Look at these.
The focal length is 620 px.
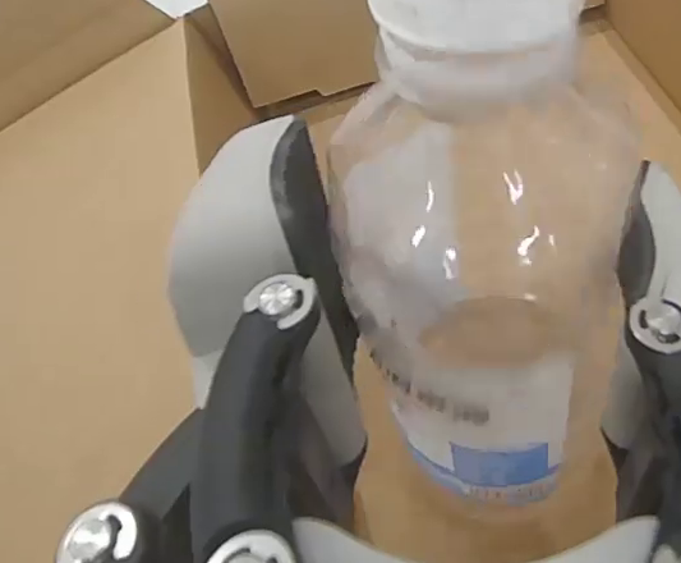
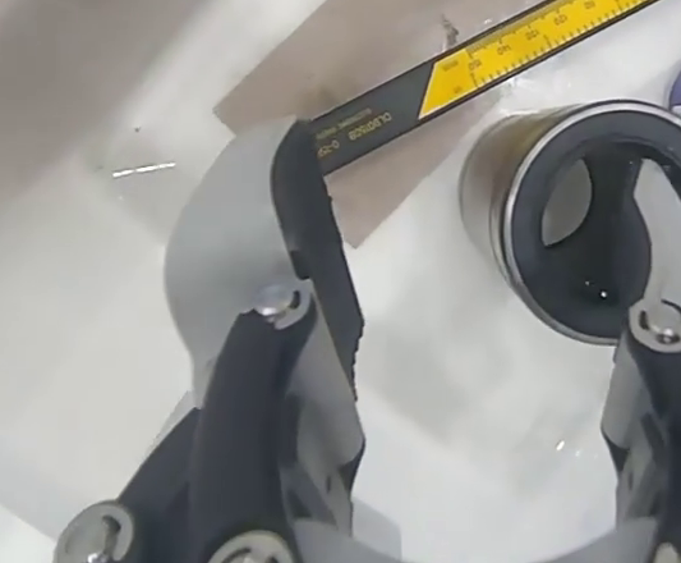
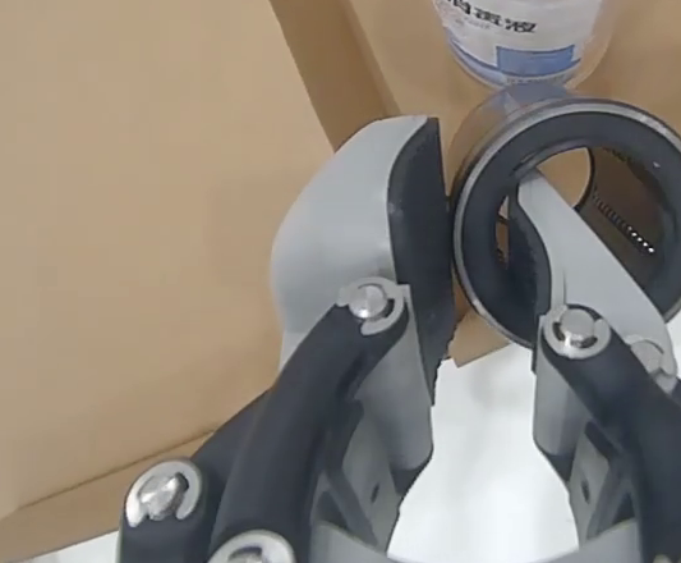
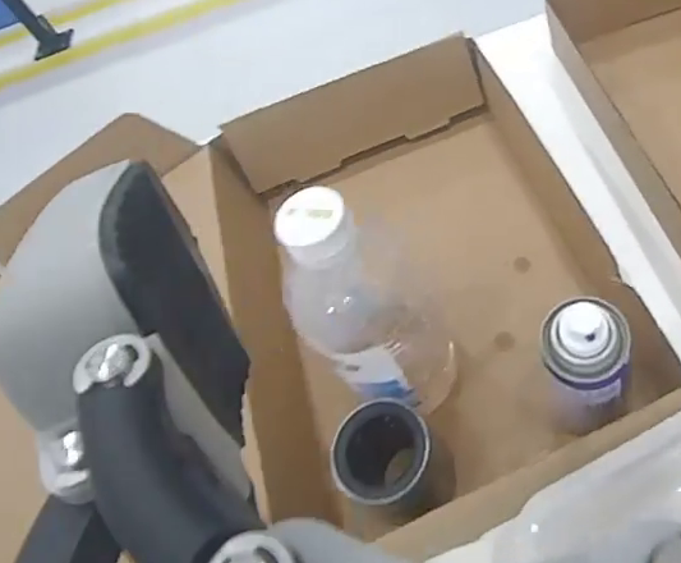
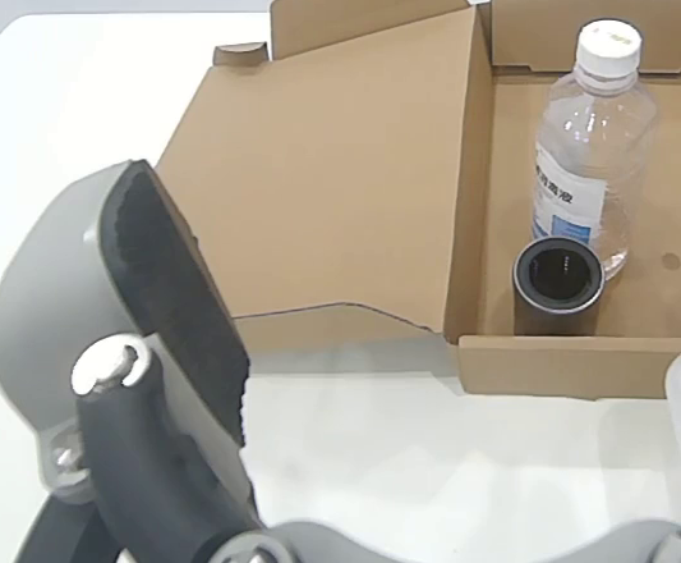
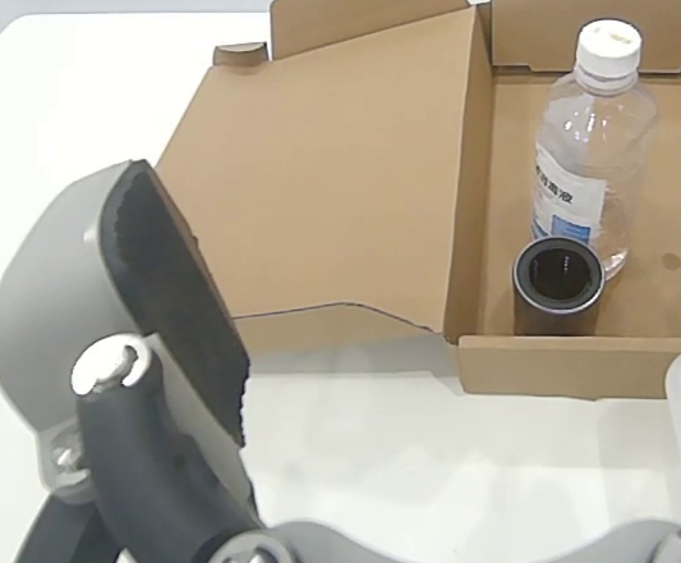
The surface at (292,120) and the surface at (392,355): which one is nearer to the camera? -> The surface at (392,355)
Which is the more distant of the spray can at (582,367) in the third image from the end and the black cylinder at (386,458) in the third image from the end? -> The black cylinder
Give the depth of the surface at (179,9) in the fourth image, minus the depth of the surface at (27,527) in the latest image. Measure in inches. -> 72.2 in
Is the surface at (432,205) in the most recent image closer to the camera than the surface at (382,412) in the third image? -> No
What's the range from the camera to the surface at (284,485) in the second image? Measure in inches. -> 3.1 in
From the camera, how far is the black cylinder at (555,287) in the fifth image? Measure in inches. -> 13.5 in
